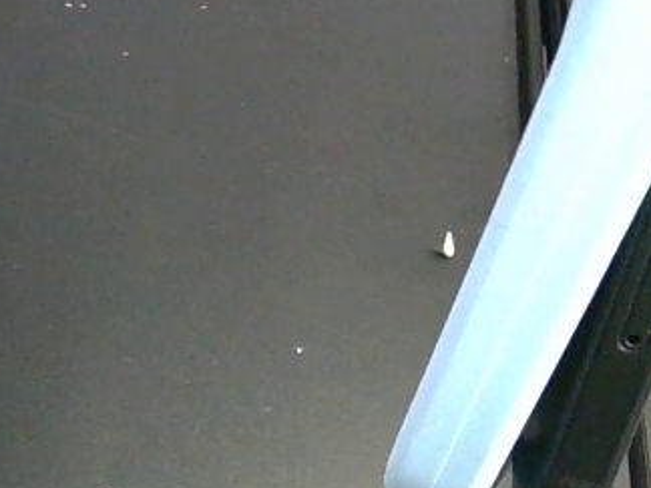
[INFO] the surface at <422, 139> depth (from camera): 40.1 cm
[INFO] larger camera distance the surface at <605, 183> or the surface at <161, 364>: the surface at <161, 364>
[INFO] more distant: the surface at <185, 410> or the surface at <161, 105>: the surface at <161, 105>
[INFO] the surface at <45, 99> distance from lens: 34.0 cm
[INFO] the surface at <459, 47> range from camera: 45.3 cm
